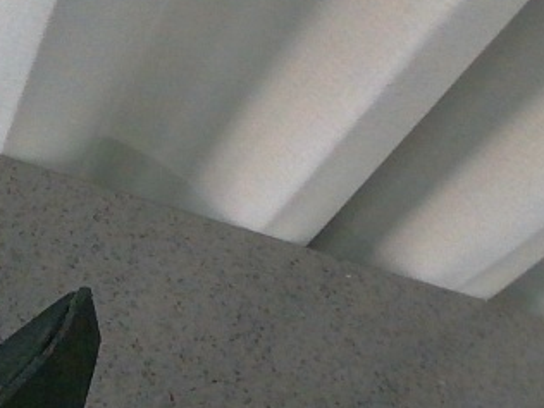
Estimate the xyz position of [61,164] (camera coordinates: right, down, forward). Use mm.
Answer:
(-115, -22, 383)

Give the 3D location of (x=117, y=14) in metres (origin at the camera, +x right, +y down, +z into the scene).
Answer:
(-0.070, -0.087, 0.315)

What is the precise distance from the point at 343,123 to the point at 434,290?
0.182 m

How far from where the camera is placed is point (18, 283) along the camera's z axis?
31.7 centimetres

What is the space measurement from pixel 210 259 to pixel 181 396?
0.287 feet

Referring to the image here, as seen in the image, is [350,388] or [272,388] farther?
[350,388]

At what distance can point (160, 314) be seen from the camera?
346mm

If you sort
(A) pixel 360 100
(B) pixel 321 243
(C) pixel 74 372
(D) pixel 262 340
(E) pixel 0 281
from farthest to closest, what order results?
1. (B) pixel 321 243
2. (D) pixel 262 340
3. (A) pixel 360 100
4. (E) pixel 0 281
5. (C) pixel 74 372

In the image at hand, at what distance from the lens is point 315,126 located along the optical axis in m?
0.361

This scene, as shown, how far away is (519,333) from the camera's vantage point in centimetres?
50.0

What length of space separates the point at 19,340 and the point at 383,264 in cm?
41.4

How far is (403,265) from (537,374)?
0.122 m

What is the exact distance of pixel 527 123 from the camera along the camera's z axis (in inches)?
15.48

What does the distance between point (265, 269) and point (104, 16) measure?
0.171 metres

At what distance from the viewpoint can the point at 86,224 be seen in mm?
359

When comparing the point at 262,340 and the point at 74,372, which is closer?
the point at 74,372

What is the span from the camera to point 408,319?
0.443 meters

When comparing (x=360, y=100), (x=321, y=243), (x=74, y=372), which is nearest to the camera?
(x=74, y=372)

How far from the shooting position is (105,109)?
37.6cm

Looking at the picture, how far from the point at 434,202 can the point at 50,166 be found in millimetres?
239

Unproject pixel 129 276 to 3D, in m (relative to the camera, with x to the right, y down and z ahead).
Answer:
(-0.071, 0.036, 0.352)

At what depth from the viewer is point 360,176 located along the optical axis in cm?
40.2

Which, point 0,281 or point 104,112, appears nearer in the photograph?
point 0,281
